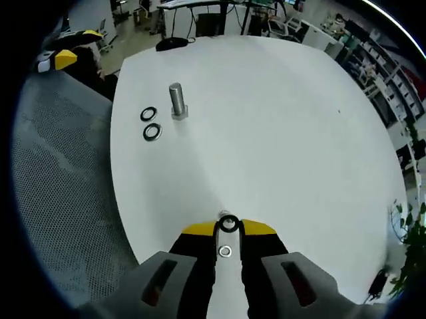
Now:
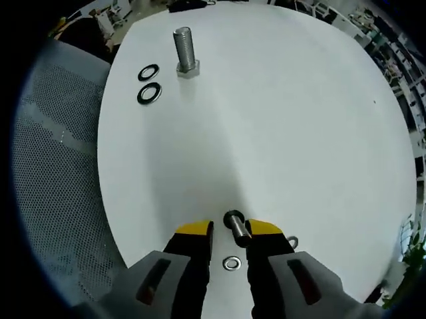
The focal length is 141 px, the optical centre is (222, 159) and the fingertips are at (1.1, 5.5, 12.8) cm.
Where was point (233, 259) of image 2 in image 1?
[226, 247]
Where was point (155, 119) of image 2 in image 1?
[158, 153]
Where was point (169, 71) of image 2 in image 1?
[165, 114]
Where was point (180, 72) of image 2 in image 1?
[174, 115]
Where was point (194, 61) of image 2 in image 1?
[184, 106]
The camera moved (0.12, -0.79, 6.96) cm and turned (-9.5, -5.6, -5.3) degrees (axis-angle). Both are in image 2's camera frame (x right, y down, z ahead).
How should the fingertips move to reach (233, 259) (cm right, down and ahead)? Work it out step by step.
Same point in image 1: (226, 247)
Lens distortion: significant, but it mostly cancels in the depth
Corrected for the turn = (226, 247) rotated by (9.5, 5.6, 5.3) degrees = (232, 218)
Shift in y = 218 - 259 = -41 px
Pixels from centre = 218 - 159 = 59 px
Depth = (focal length * move down - pixels from centre * move ahead) / shift = (141 * (-0.79) - 59 * 6.96) / (-41) = (-111.39 - 410.64) / (-41) = -522.03 / (-41) = 12.7 cm
Right of the camera ≈ 1.2 cm
Down from the camera ≈ 11.2 cm
From the fingertips = (right, down, depth) - fingertips = (1.2, 11.2, 12.7) - (1.1, 5.5, 12.8) = (0.1, 5.7, -0.1) cm
Between the fingers? no
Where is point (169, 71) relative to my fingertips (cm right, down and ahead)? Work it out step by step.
Same point in image 1: (165, 114)
Lens distortion: too large to triangulate
Estimated depth ≈ 16.4 cm
Right of the camera ≈ -7.8 cm
Down from the camera ≈ -12.7 cm
From the fingertips = (right, down, depth) - fingertips = (-7.8, -12.7, 16.4) - (1.1, 5.5, 12.8) = (-8.9, -18.2, 3.6) cm
Between the fingers? no
